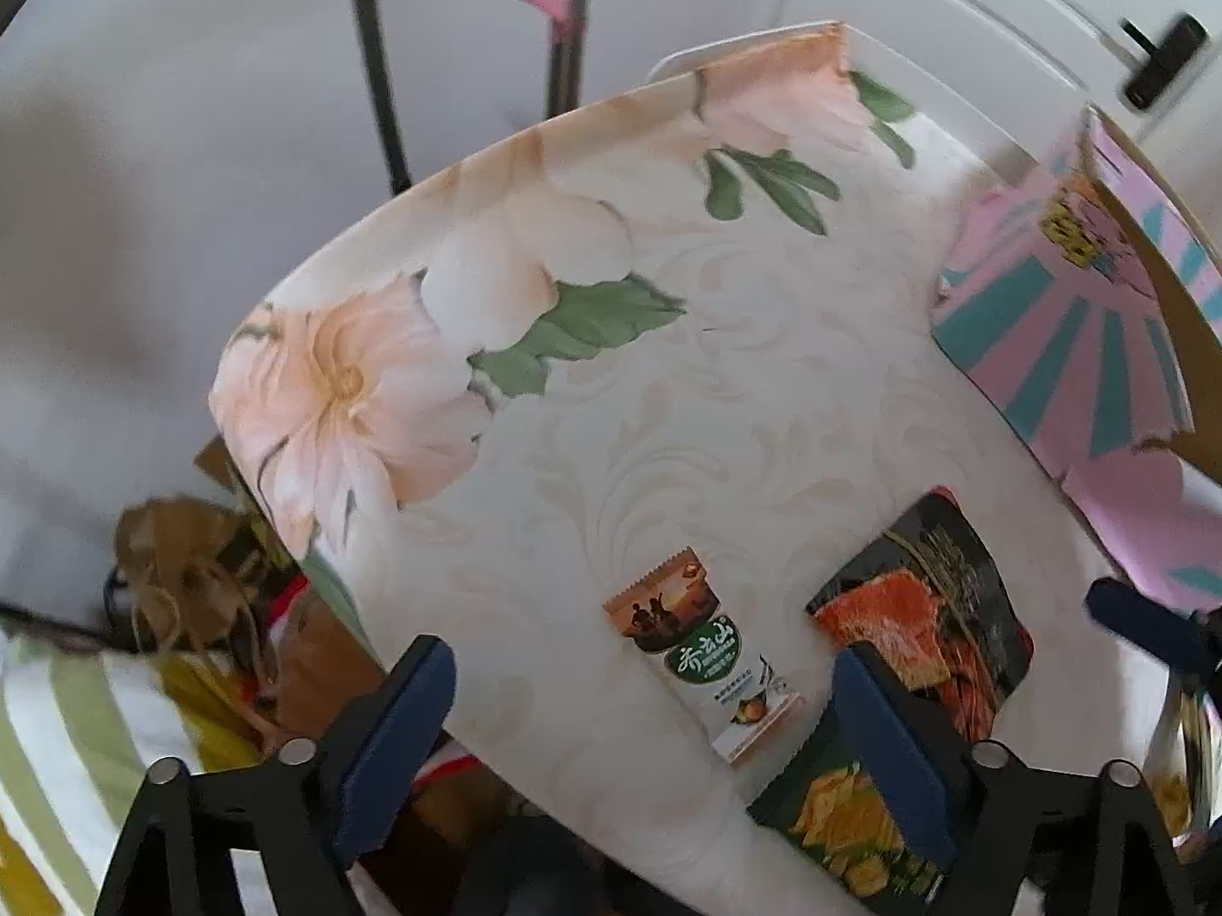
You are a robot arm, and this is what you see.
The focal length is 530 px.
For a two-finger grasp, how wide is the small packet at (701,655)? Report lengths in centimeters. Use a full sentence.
The estimated width of the small packet at (701,655) is 2.3 cm.

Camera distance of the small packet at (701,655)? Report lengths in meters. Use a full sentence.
The range from the camera to the small packet at (701,655) is 0.132 m.

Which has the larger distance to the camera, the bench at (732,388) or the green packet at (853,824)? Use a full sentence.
Between the bench at (732,388) and the green packet at (853,824), the one lying at greater depth is the bench.

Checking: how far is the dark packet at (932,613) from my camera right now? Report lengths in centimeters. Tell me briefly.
The dark packet at (932,613) sits 13.7 cm from the camera.

